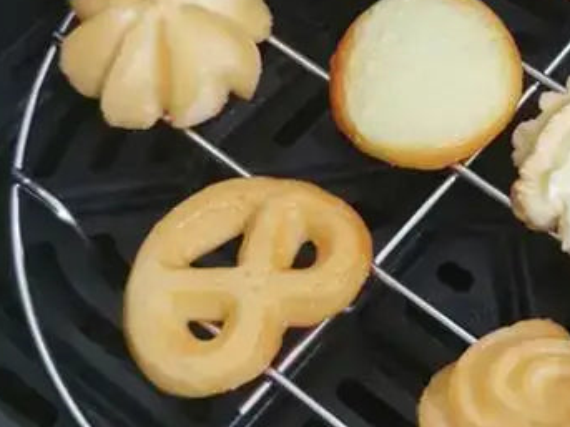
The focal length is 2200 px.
What's the distance to the pretzel-shaped cookie near (243, 284) from the camera position?
A) 9.8 in
B) 27.9 in
C) 5.8 in
D) 16.6 in
D) 16.6 in
how long is the pretzel-shaped cookie near (243, 284) actually, not in the image
A) 1.1 in
B) 2.0 in
B) 2.0 in
